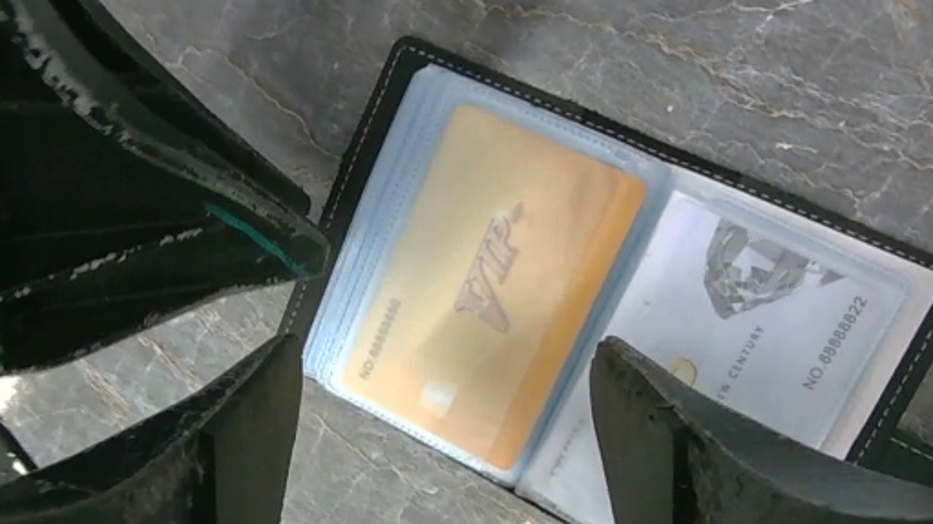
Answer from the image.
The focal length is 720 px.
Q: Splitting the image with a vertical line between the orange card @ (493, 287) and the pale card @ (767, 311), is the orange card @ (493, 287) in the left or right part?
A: Left.
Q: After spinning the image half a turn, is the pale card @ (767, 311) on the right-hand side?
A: No.
